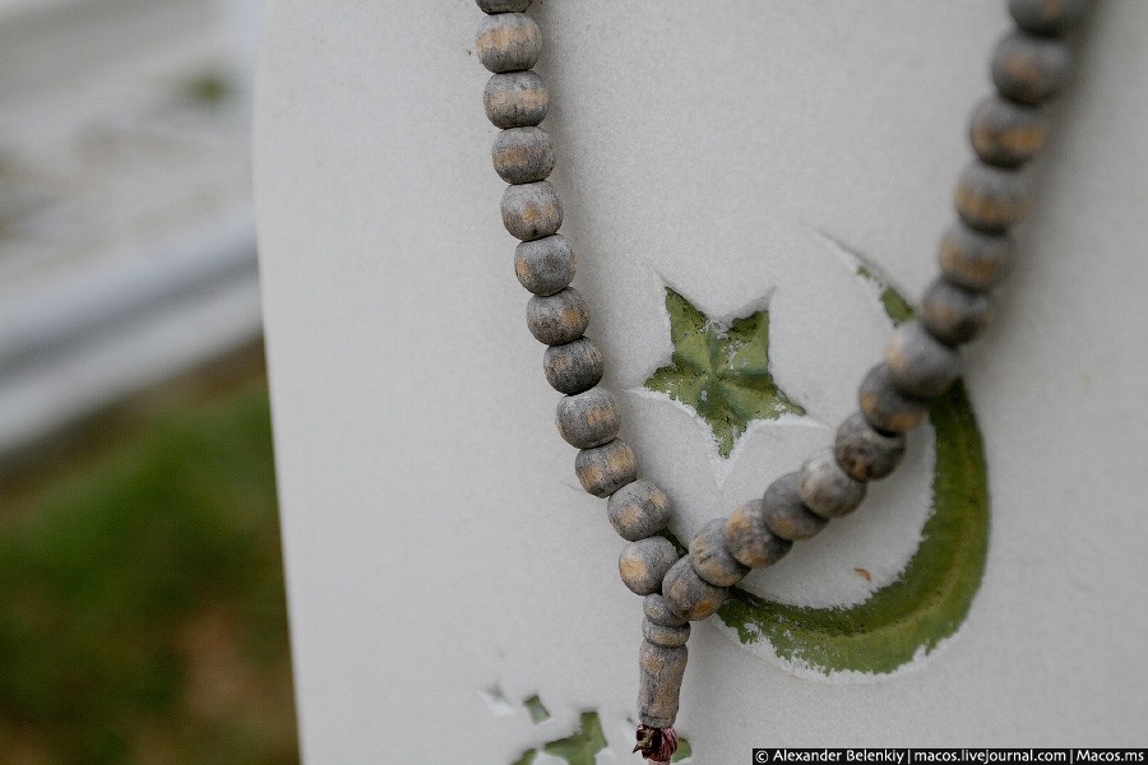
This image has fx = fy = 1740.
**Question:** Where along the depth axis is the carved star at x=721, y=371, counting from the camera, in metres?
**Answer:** Close to 0.294 metres.

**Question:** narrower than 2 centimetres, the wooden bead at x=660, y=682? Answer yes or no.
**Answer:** yes

